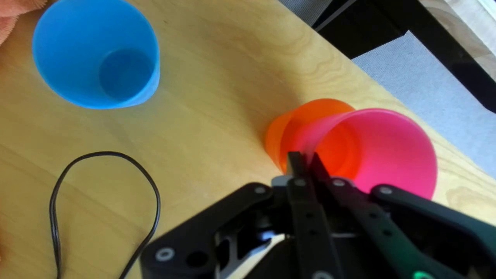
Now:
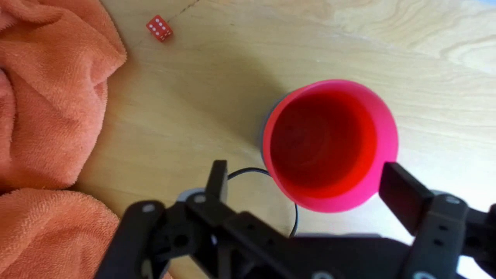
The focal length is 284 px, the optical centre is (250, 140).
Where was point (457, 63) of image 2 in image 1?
hidden
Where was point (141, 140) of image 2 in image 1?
[27, 91]
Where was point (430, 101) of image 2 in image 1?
hidden
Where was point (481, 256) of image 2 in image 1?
on the gripper
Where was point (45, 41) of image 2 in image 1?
out of view
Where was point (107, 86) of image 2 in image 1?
[15, 26]
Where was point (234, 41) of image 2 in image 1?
[161, 37]
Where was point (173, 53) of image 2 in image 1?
hidden
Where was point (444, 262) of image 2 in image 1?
on the gripper
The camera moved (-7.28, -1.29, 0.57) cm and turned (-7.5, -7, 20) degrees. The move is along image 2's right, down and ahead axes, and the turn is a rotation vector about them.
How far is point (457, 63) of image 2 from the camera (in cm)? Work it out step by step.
Same point in image 1: hidden, so can't triangulate
Estimated depth ≈ 28.5 cm
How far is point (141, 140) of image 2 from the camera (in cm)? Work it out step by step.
Same point in image 1: (27, 91)
Lens distortion: small
Corrected for the turn = (27, 91) rotated by (7.5, 7, -20) degrees = (67, 127)
Disparity in x = 67 − 141 = -74 px
Pixels from centre = 67 − 250 = -183 px
Depth = (focal length × move right − pixels from centre × move ahead) / disparity = (284 × (-7.28) − (-183) × 0.57) / (-74) = (-2067.52 − (-104.31)) / (-74) = -1963.21 / (-74) = 26.5 cm
